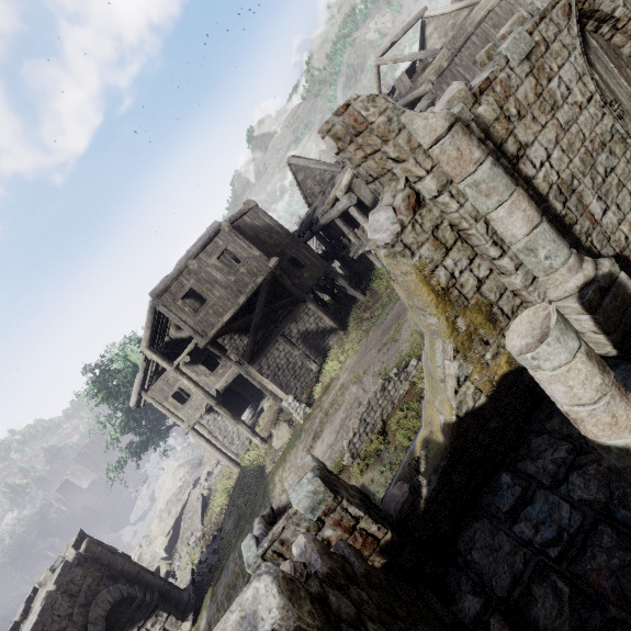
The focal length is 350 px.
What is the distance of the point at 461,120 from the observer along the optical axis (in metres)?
5.20

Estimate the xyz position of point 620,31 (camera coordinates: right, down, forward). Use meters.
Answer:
(6.03, -5.63, 6.83)

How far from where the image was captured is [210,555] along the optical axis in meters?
17.1

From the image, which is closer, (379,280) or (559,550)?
(559,550)

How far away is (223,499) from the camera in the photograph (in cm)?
2004

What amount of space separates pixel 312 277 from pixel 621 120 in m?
13.9

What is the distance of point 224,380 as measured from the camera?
20545 millimetres

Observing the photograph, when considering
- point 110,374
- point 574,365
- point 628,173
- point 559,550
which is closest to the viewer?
point 574,365

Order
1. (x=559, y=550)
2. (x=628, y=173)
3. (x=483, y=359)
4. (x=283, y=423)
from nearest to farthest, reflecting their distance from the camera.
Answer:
(x=559, y=550), (x=483, y=359), (x=628, y=173), (x=283, y=423)

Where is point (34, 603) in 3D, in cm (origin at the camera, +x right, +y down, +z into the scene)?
(-1025, 1048, 1304)

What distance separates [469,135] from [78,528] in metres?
88.8

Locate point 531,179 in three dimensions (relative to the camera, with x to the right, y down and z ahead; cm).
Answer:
(376, -237, 606)

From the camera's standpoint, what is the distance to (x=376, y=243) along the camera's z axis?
552 cm

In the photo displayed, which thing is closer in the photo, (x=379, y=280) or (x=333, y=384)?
(x=333, y=384)

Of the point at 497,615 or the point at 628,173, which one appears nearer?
the point at 497,615

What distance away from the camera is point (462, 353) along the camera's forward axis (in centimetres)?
567

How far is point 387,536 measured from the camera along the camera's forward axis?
5.11 m

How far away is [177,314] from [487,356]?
42.7 feet

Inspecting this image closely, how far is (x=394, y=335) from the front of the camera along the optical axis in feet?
45.7

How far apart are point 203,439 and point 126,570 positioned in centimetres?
692

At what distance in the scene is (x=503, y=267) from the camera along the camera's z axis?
5628 mm

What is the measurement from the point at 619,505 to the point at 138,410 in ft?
100

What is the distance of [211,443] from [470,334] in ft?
60.8
